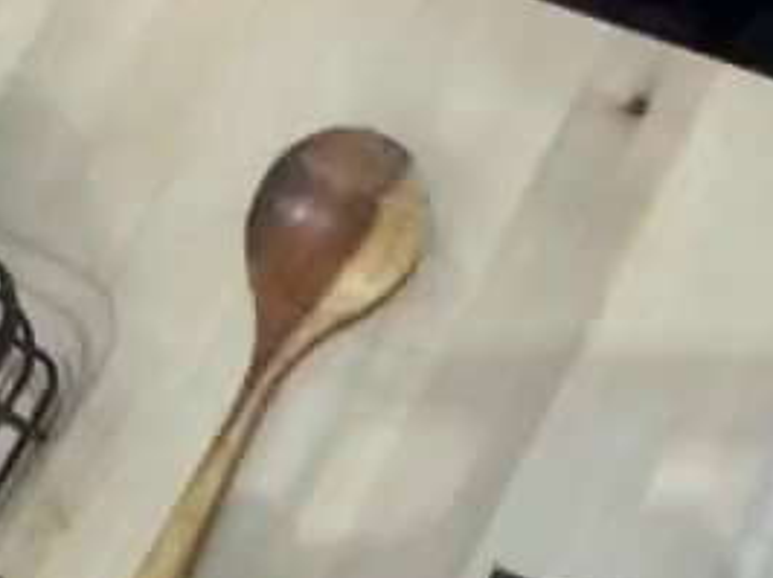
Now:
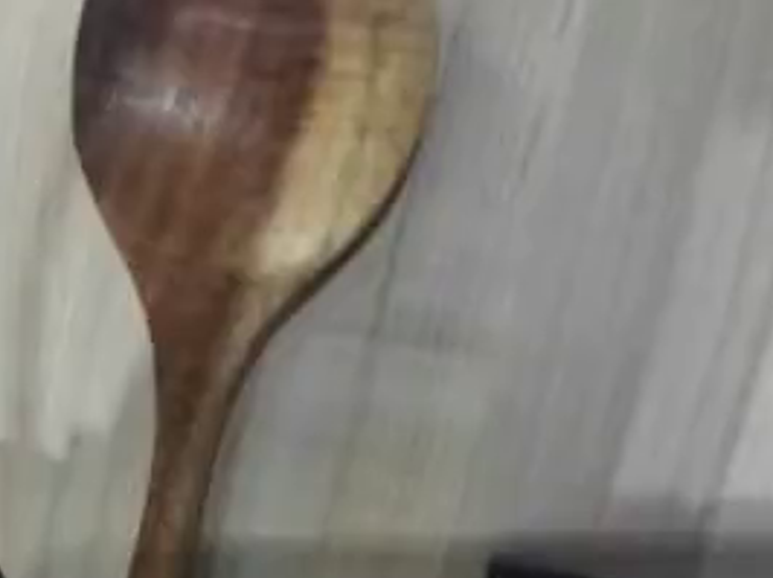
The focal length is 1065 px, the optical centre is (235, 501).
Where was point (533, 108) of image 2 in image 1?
[467, 270]
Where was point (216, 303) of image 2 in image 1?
[294, 318]
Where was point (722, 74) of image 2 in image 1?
[555, 275]
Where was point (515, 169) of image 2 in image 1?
[453, 295]
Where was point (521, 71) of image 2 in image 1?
[466, 252]
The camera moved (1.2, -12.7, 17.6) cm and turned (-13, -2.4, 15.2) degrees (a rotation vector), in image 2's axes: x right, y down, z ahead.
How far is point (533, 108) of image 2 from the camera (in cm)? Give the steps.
Same point in image 1: (467, 270)
Lens distortion: small
Corrected for the turn = (467, 270) rotated by (13, 2.4, -15.2) degrees = (427, -68)
Disparity in y = -68 - 108 = -176 px
Pixels from centre = -68 - 501 = -569 px
Depth = (focal length · move down - pixels from centre · move ahead) / disparity = (1065 · (-12.7) - (-569) · 17.6) / (-176) = (-13525.5 - (-10014.4)) / (-176) = -3511.1 / (-176) = 19.9 cm
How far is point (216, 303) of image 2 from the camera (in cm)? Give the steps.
Same point in image 1: (294, 318)
Lens distortion: small
Corrected for the turn = (294, 318) rotated by (13, 2.4, -15.2) degrees = (257, 40)
Disparity in y = 40 - 303 = -263 px
Pixels from centre = 40 - 501 = -461 px
Depth = (focal length · move down - pixels from centre · move ahead) / disparity = (1065 · (-12.7) - (-461) · 17.6) / (-263) = (-13525.5 - (-8113.6)) / (-263) = -5411.9 / (-263) = 20.6 cm
